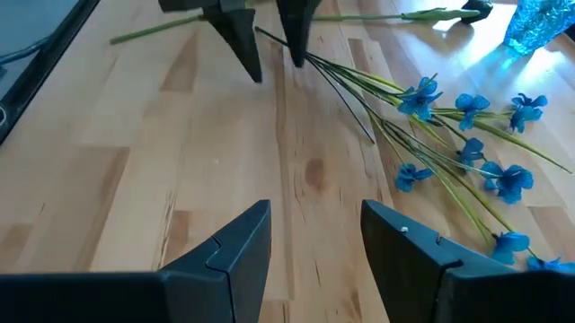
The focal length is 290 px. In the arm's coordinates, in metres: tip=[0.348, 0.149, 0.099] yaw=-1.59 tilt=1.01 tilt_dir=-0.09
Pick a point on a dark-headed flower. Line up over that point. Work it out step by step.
Dark-headed flower: at (514, 180)
Where the gripper would land: (291, 287)
Offset right in the picture: about 0.193 m
Offset up in the picture: about 0.089 m
Picture right, in the arm's axes = (cos(yaw), sin(yaw)) = (cos(-1.59), sin(-1.59)) = (-0.019, -1.000)
Picture up, in the arm's axes = (-sin(yaw), cos(yaw)) = (1.000, -0.019)
Move = offset right * picture right + offset up * picture up = 0.193 * (-0.019, -1.000) + 0.089 * (1.000, -0.019) = (0.085, -0.195) m
Goal = tip + move = (0.348, 0.149) + (0.085, -0.195) = (0.433, -0.046) m
Length of the move = sqrt(0.085^2 + (-0.195)^2) = 0.213 m
Lined up to begin with (within 0.02 m)? 0.213 >= 0.02, so no
